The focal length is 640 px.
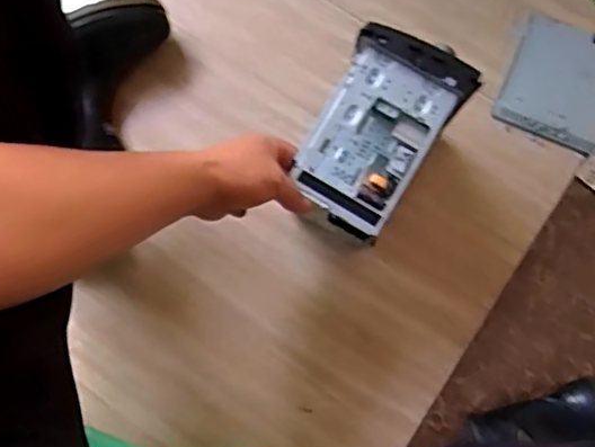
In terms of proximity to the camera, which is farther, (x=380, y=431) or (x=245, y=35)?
(x=245, y=35)

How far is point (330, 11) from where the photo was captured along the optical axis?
849 mm

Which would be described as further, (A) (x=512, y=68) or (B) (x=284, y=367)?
(A) (x=512, y=68)

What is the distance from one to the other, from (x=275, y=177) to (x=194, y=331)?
0.285 metres

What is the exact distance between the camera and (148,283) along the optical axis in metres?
0.753

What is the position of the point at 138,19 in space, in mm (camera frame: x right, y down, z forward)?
(-189, -241, 756)

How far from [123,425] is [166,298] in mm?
147

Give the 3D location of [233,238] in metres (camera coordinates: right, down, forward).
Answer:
(-0.076, 0.017, 0.757)

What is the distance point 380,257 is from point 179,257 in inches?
9.34

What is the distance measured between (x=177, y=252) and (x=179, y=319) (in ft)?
0.256

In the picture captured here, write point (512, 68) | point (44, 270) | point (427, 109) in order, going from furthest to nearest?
1. point (512, 68)
2. point (427, 109)
3. point (44, 270)

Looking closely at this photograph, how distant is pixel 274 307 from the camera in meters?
0.742

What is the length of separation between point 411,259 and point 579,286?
0.200m

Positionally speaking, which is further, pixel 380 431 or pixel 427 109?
pixel 380 431

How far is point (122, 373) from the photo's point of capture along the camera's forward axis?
731 mm

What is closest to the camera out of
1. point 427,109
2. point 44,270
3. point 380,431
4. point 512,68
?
point 44,270

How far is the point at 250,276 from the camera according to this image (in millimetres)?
752

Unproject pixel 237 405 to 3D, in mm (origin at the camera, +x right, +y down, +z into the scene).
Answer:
(-68, 205, 715)

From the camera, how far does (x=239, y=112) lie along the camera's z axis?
779mm

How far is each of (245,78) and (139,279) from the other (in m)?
0.272

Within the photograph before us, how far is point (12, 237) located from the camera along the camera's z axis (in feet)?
1.128

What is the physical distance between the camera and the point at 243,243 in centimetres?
75.6

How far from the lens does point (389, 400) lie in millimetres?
720
